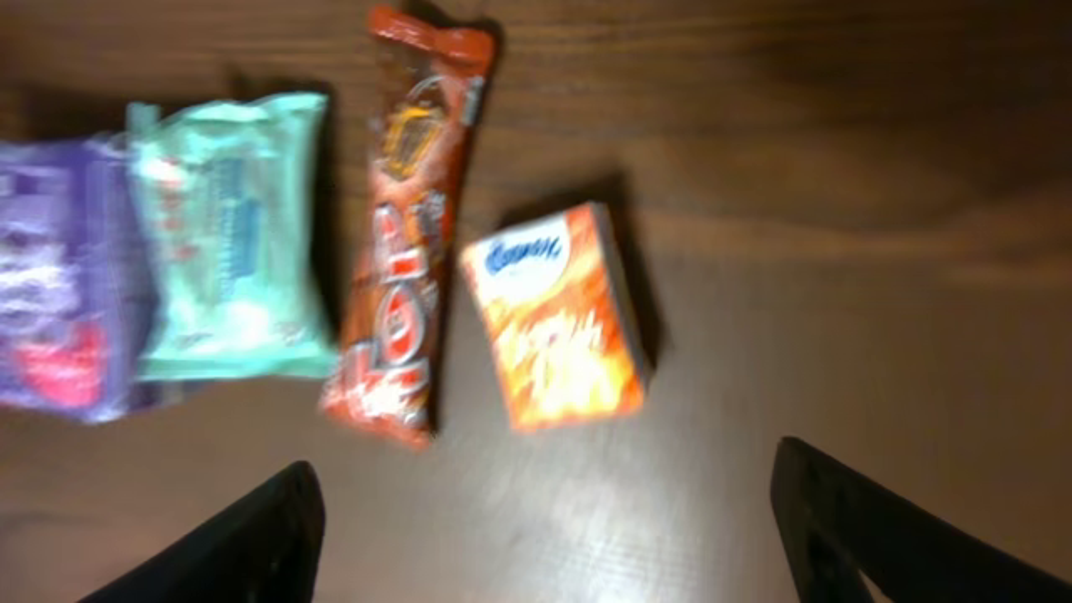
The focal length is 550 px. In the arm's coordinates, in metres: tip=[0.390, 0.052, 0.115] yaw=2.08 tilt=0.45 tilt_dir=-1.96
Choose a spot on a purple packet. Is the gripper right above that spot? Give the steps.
Purple packet: pixel (76, 277)
Where the gripper would land: (612, 378)
Error right in the picture ≈ -0.217 m
Error up in the picture ≈ 0.032 m
Picture right, in the arm's axes = (cos(yaw), sin(yaw)) = (cos(2.08), sin(2.08)) = (-0.487, 0.873)
Picture up, in the arm's axes = (-sin(yaw), cos(yaw)) = (-0.873, -0.487)
Move = error right × picture right + error up × picture up = -0.217 × (-0.487, 0.873) + 0.032 × (-0.873, -0.487) = (0.078, -0.205) m
Target = tip + move = (0.390, 0.052) + (0.078, -0.205) = (0.468, -0.153) m
Length of the move = √(0.078² + (-0.205)²) = 0.219 m
Lined up (within 0.02 m)? 0.219 ≥ 0.02, so no
